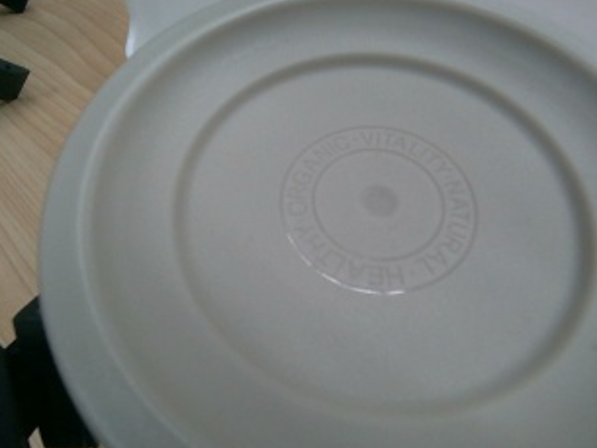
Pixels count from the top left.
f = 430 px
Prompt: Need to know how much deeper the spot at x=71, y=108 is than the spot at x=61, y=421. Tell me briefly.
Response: Estimated 19.0 cm.

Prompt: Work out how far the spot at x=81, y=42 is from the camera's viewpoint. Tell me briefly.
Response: 28.6 cm or so.

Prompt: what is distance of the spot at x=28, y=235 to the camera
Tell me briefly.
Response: About 20.5 cm from the camera.

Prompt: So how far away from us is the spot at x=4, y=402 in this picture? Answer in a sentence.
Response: Its depth is about 5.3 cm.

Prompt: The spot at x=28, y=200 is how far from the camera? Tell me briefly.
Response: Maybe 21.7 cm.

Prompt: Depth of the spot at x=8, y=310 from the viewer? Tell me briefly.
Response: Approximately 18.5 cm.

